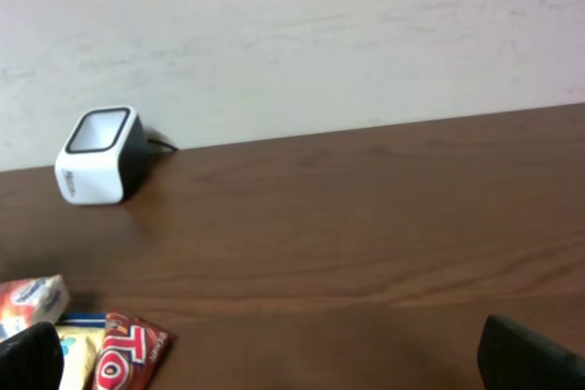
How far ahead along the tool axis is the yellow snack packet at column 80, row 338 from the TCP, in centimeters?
Depth-wise, along the approach, the yellow snack packet at column 80, row 338 lies in front of the fingers by 15.4 cm.
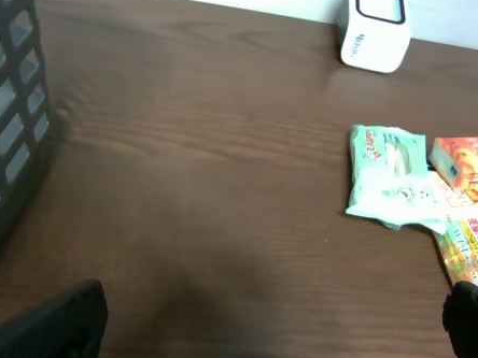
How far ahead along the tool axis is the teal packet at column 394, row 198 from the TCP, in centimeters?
Depth-wise, along the approach, the teal packet at column 394, row 198 lies in front of the fingers by 18.5 cm.
